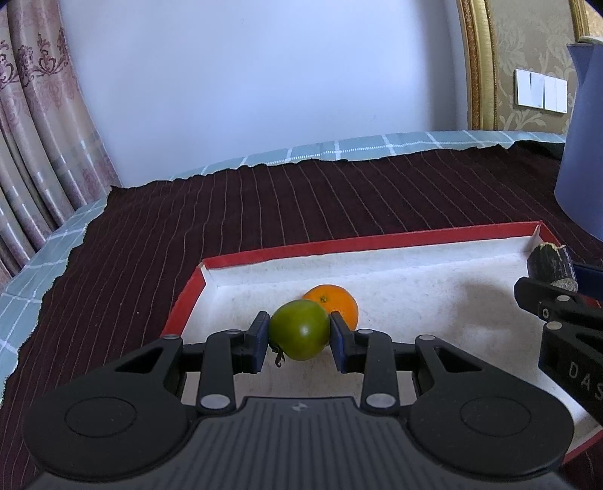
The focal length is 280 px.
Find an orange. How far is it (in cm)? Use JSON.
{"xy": [334, 302], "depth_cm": 17.9}
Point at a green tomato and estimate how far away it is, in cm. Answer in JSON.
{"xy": [300, 330], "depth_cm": 12.8}
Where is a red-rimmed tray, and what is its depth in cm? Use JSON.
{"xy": [181, 298], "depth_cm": 20.7}
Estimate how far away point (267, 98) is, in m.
0.685
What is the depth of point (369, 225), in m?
0.285
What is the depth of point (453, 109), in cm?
59.5
